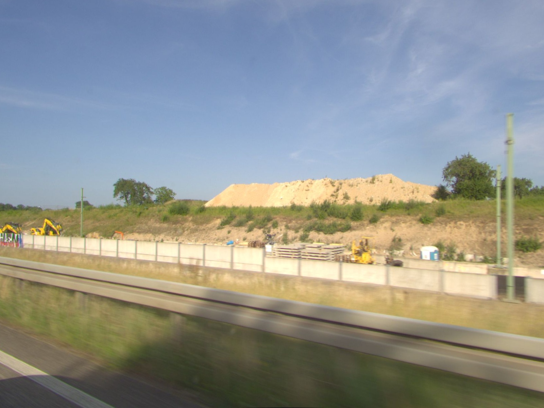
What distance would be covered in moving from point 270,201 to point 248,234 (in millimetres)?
21197

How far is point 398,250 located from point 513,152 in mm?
27773

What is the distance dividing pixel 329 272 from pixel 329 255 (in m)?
12.9

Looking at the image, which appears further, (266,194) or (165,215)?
(266,194)

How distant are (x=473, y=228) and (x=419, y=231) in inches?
232

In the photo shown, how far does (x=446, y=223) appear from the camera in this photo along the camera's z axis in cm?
4110

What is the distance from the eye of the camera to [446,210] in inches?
1717

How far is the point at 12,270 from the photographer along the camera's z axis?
18.7 ft

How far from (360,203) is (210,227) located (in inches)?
1098

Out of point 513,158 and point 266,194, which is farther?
point 266,194

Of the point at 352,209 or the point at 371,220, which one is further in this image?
the point at 352,209

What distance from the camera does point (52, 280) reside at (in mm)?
5040

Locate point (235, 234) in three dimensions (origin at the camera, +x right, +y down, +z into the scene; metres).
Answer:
(-5.99, 4.95, 55.70)

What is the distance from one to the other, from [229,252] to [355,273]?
28.1 feet

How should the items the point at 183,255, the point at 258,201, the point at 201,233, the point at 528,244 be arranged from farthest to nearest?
the point at 258,201, the point at 201,233, the point at 528,244, the point at 183,255

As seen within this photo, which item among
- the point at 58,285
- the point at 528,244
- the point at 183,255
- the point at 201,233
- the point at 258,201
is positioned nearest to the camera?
the point at 58,285

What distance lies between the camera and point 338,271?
17.8 meters

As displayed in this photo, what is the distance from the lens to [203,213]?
68.5 m

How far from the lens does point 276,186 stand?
79833 mm

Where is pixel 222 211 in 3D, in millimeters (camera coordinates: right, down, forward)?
(-9737, 1411, 66612)

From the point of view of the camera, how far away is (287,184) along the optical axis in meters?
78.7

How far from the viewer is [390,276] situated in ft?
53.3

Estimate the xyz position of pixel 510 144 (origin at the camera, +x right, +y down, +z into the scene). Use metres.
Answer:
(9.91, -2.36, 13.59)
